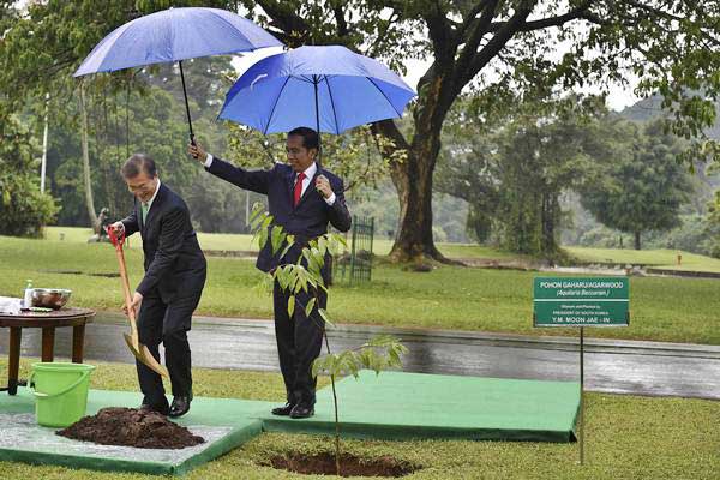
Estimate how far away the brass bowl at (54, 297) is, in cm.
872.7
